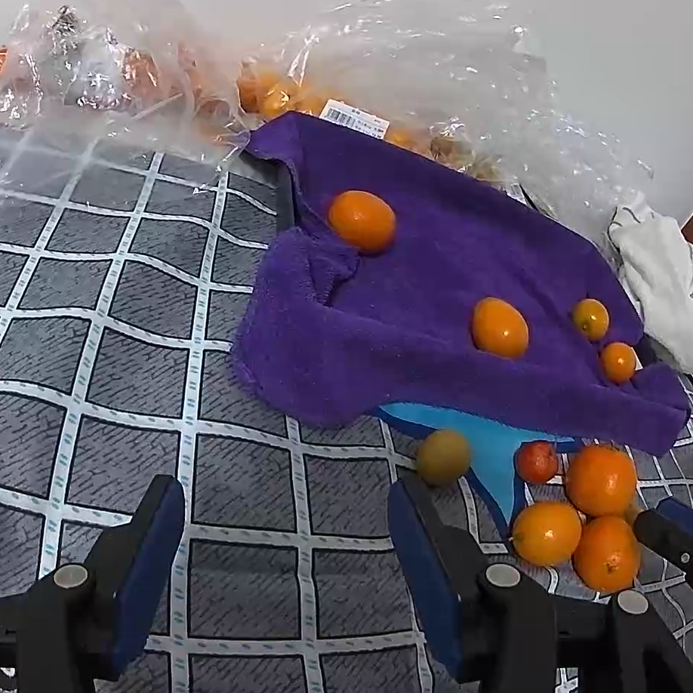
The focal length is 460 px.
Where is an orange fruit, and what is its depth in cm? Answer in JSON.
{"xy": [362, 220], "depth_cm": 25.0}
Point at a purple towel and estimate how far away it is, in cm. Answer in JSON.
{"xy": [337, 336], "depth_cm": 17.6}
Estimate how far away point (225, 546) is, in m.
0.145
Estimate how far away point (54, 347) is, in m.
0.162
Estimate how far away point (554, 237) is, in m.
0.369
